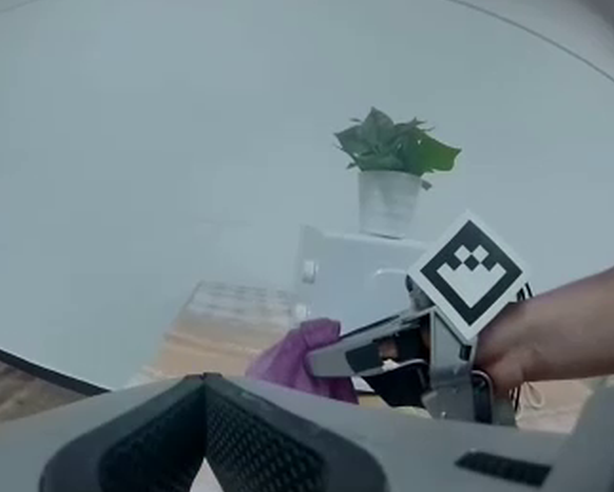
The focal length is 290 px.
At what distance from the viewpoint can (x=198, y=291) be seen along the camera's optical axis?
827 mm

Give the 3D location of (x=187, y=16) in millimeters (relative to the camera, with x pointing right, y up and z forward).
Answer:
(-429, 1000, 954)

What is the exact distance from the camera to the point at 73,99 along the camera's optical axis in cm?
89.0

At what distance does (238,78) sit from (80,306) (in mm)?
1224

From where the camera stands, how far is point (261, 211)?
110.0 centimetres

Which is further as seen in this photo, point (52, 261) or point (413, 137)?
point (52, 261)

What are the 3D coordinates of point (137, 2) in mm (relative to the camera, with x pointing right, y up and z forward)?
(-658, 1130, 897)

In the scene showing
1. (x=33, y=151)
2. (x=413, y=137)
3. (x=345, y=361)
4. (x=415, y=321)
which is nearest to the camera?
(x=415, y=321)

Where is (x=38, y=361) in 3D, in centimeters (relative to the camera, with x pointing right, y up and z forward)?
(-131.4, -64.5, 98.4)

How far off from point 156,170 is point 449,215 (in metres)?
1.224

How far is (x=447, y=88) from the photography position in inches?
47.25

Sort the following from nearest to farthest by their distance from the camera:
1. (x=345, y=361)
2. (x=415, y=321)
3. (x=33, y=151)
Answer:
(x=415, y=321), (x=345, y=361), (x=33, y=151)

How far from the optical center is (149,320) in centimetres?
106.5

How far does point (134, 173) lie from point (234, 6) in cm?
85.2

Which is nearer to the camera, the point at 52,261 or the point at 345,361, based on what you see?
the point at 345,361

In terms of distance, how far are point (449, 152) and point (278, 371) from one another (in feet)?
1.233

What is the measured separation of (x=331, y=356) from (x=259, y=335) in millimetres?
404

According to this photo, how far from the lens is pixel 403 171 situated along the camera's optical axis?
18.12 inches

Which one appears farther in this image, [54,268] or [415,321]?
[54,268]

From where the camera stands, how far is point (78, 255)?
0.975 metres

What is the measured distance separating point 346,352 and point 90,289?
1.228 meters

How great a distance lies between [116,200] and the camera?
0.984 m

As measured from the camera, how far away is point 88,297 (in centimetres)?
100.2
